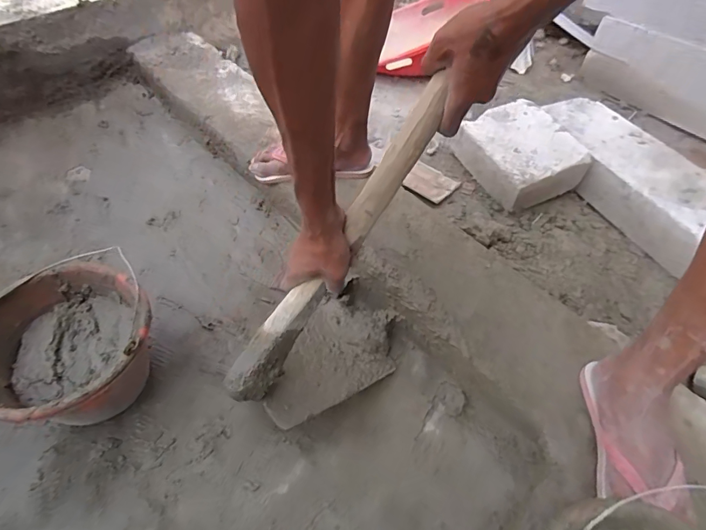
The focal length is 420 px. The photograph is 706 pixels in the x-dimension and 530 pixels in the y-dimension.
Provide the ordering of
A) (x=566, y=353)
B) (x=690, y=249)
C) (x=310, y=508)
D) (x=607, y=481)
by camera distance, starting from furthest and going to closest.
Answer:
(x=690, y=249) > (x=566, y=353) > (x=310, y=508) > (x=607, y=481)

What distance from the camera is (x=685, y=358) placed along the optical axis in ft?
1.54

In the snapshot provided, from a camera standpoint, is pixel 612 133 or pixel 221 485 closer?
pixel 221 485

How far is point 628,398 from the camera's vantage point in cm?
51.8

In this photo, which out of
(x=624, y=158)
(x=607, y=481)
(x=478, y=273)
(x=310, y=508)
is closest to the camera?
(x=607, y=481)

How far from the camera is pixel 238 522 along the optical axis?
0.57m

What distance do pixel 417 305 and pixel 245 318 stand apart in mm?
317

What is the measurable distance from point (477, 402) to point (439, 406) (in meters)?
0.06

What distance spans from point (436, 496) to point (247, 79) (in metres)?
1.00

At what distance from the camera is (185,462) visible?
0.61 meters

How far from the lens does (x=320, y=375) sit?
2.180 feet

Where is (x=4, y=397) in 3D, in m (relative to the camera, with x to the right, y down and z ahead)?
(-0.468, 0.178, 0.543)

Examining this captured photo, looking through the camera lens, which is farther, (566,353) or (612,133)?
(612,133)

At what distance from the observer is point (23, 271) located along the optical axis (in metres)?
0.78

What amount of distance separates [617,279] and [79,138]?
1271 mm

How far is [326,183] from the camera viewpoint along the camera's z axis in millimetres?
429

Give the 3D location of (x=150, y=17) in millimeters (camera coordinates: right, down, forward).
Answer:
(-557, -677, 1126)

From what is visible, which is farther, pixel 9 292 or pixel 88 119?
pixel 88 119

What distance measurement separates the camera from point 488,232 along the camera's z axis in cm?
86.1

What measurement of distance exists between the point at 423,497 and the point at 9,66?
1274 mm

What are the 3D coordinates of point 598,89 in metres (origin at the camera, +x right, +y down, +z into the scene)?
(0.734, -0.526, 1.283)

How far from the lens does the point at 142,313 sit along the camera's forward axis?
578 millimetres

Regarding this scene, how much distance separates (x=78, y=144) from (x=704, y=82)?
5.177 ft
